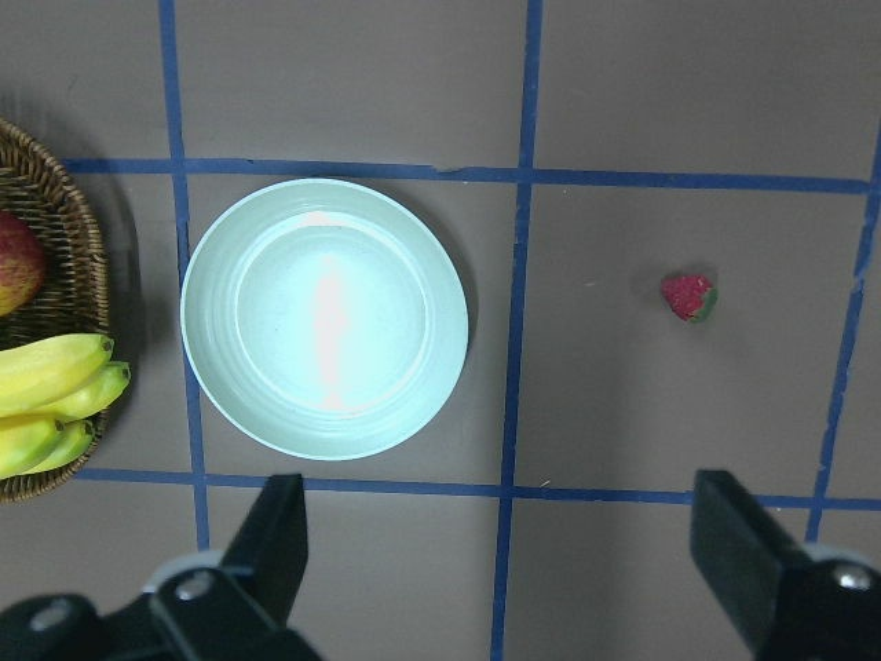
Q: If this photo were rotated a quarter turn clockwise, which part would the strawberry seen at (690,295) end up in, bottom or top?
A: Bottom.
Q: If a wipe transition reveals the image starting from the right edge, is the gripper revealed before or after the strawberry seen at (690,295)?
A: After.
